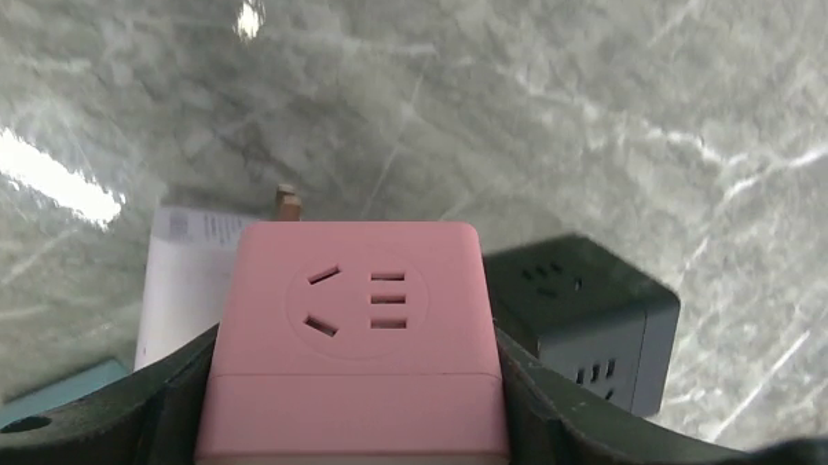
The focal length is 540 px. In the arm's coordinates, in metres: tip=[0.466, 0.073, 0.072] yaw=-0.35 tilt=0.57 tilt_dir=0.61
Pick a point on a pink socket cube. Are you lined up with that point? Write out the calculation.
Pink socket cube: at (354, 333)
Where the gripper would land: (364, 330)
Offset right in the picture ≈ -0.013 m
Offset up in the picture ≈ 0.020 m
Picture right, in the arm's axes = (cos(yaw), sin(yaw)) = (cos(-0.35), sin(-0.35)) = (0.939, -0.343)
Picture up, in the arm's axes = (-sin(yaw), cos(yaw)) = (0.343, 0.939)
Move = offset right * picture right + offset up * picture up = -0.013 * (0.939, -0.343) + 0.020 * (0.343, 0.939) = (-0.005, 0.023) m
Goal = tip + move = (0.466, 0.073) + (-0.005, 0.023) = (0.461, 0.096) m
Length of the move = sqrt((-0.005)^2 + 0.023^2) = 0.024 m
Lined up (within 0.02 m)? 0.024 >= 0.02, so no
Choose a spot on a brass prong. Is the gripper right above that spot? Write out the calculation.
Brass prong: at (288, 201)
Where the gripper would land: (364, 330)
Offset right in the picture ≈ -0.010 m
Offset up in the picture ≈ 0.022 m
Picture right, in the arm's axes = (cos(yaw), sin(yaw)) = (cos(-0.35), sin(-0.35)) = (0.939, -0.343)
Picture up, in the arm's axes = (-sin(yaw), cos(yaw)) = (0.343, 0.939)
Move = offset right * picture right + offset up * picture up = -0.010 * (0.939, -0.343) + 0.022 * (0.343, 0.939) = (-0.002, 0.024) m
Goal = tip + move = (0.466, 0.073) + (-0.002, 0.024) = (0.464, 0.097) m
Length of the move = sqrt((-0.002)^2 + 0.024^2) = 0.024 m
Lined up (within 0.02 m)? 0.024 >= 0.02, so no
